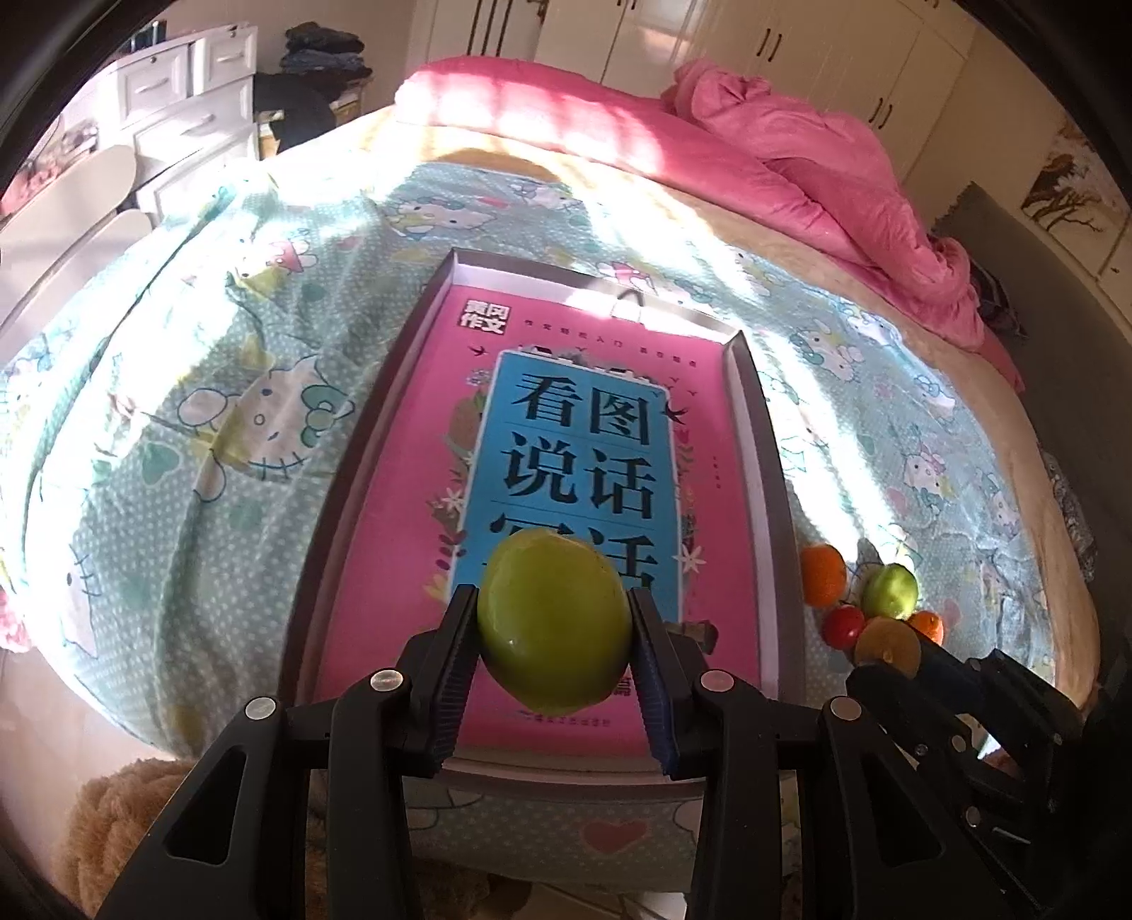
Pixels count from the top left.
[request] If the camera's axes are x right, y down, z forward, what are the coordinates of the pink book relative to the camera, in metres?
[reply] (0.005, -0.017, 0.236)
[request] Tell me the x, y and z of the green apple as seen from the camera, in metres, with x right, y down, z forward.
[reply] (-0.001, 0.031, 0.096)
